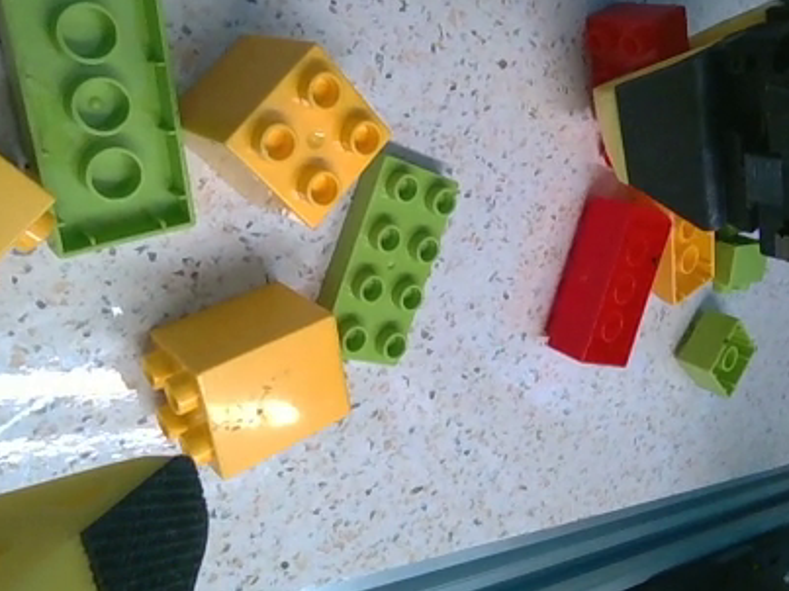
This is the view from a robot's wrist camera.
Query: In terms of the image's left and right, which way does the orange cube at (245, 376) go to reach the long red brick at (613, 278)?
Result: right
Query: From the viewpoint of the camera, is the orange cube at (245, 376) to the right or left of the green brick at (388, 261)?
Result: left
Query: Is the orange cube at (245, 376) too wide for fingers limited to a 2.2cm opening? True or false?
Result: true
